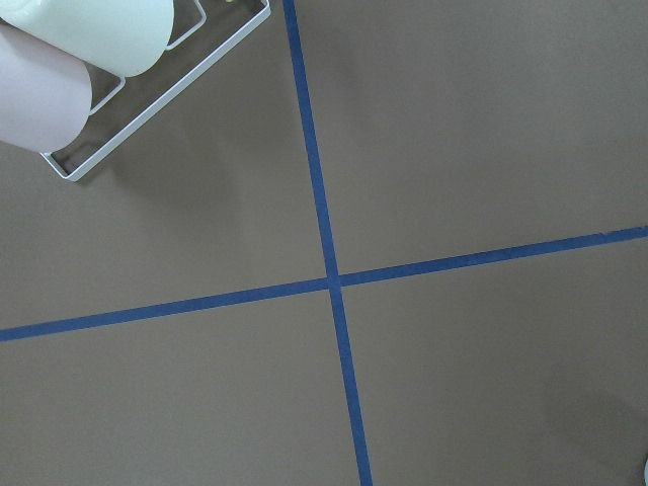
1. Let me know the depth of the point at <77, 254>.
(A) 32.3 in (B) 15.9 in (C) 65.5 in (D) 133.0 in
B
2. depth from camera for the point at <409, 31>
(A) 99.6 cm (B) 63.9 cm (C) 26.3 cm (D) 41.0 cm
D
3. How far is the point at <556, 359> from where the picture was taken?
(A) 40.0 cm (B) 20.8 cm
A
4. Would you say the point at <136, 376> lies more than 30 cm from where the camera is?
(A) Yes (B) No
A
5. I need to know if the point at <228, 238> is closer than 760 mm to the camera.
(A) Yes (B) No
A
